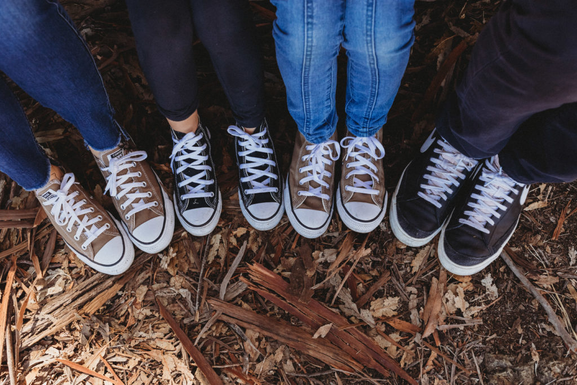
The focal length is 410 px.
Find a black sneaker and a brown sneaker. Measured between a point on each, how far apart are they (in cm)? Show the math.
Black sneaker: at (482, 221), depth ≈ 71.9 cm
Brown sneaker: at (137, 197), depth ≈ 73.6 cm
Gap in the image plane ≈ 61.0 cm
Depth gap = 73.6 - 71.9 = 1.7 cm
Total distance = √(gap in the image plane² + depth gap²) = √(61.0² + 1.7²) = 61.0 cm
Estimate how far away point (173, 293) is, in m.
0.745
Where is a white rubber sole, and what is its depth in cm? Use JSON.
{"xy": [461, 268], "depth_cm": 72.0}
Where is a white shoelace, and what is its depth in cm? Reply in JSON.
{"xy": [489, 196], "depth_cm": 71.9}
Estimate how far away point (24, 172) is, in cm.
63.0
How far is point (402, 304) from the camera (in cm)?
73.7
